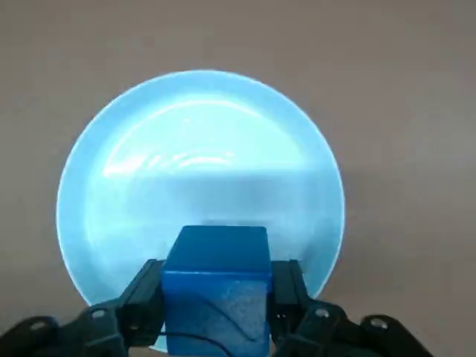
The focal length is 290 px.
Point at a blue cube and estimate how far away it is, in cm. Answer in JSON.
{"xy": [215, 274], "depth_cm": 11.7}
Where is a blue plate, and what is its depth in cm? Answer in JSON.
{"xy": [201, 149], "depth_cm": 20.2}
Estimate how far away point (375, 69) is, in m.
0.219
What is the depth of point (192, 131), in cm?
20.1
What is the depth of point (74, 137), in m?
0.196
